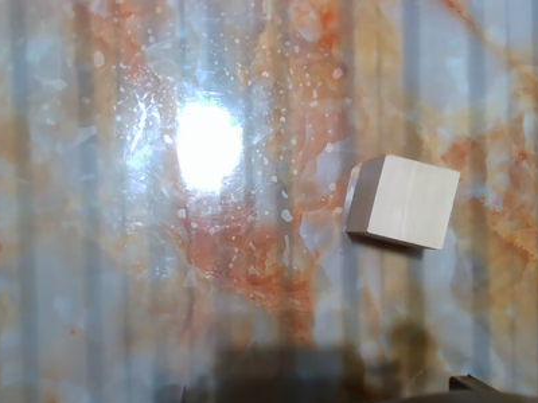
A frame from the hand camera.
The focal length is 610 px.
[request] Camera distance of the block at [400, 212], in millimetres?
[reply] roughly 378 millimetres
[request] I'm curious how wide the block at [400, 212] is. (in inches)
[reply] roughly 2.5 inches
